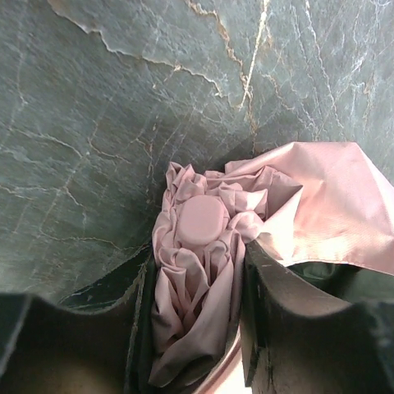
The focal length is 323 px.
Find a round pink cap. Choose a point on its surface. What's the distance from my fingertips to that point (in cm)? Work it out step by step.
Where the fingertips would meet: at (201, 240), depth ≈ 14.9 cm
Round pink cap: at (203, 220), depth ≈ 11.1 cm
Forward = object depth - fingertip depth = 11.1 - 14.9 = -3.8 cm
Right of the fingertips ≈ 0.1 cm
Down from the fingertips ≈ -1.2 cm
Straight-line distance = sqrt(forward^2 + right^2 + down^2) = sqrt((-3.8)^2 + 0.1^2 + (-1.2)^2) = 4.0 cm
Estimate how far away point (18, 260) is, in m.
0.108
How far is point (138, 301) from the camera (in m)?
0.080
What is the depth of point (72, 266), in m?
0.126
